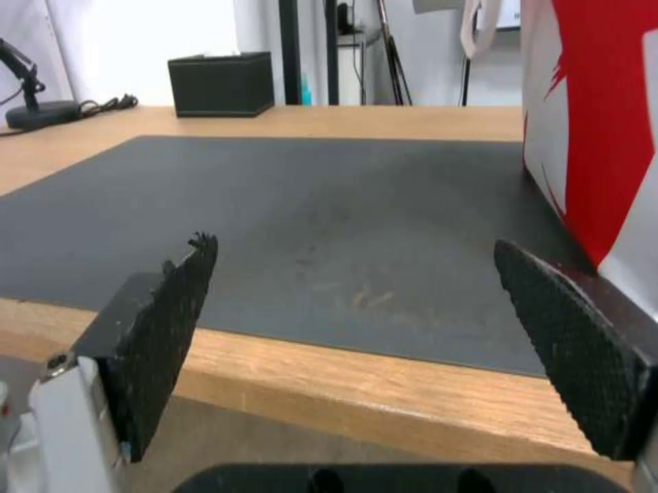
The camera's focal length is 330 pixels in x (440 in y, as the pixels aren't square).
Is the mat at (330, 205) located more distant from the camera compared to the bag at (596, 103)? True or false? true
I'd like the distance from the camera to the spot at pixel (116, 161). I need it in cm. 54.5 cm
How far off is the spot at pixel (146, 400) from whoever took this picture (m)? 0.078 m
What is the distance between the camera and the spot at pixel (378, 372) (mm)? 208 mm
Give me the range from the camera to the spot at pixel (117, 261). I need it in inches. 12.3 in
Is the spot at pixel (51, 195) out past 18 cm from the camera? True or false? true
